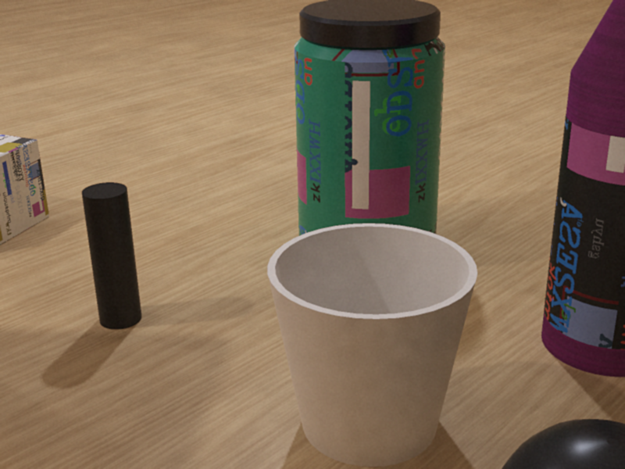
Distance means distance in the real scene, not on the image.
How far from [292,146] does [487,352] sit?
0.331 metres

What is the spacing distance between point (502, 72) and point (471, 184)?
1.116ft

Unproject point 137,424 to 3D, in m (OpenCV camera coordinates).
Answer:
(-0.076, 0.082, 0.368)

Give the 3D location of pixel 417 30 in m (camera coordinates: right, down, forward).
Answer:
(0.054, -0.105, 0.439)

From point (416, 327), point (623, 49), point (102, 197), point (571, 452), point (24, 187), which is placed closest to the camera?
point (571, 452)

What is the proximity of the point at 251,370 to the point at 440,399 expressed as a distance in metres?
0.103

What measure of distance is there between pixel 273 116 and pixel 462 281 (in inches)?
18.47

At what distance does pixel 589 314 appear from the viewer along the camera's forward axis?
1.267ft

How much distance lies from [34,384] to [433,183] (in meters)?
0.238

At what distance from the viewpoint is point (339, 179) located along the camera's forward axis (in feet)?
1.529

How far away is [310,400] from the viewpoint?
1.098ft

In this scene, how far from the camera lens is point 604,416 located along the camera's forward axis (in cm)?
36.7

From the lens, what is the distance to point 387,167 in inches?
18.10

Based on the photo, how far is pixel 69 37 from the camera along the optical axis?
1122mm

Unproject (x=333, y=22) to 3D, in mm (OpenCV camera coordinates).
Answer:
(11, -109, 437)

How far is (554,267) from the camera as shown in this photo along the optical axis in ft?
1.310

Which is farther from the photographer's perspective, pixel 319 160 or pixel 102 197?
pixel 319 160

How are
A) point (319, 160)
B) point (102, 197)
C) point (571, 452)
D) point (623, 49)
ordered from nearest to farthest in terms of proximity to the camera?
point (571, 452) < point (623, 49) < point (102, 197) < point (319, 160)

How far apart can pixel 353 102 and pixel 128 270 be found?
0.476ft

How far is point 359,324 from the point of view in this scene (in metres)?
0.300

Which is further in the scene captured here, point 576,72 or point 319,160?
point 319,160

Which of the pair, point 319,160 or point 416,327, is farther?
point 319,160

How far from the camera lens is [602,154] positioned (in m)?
0.357
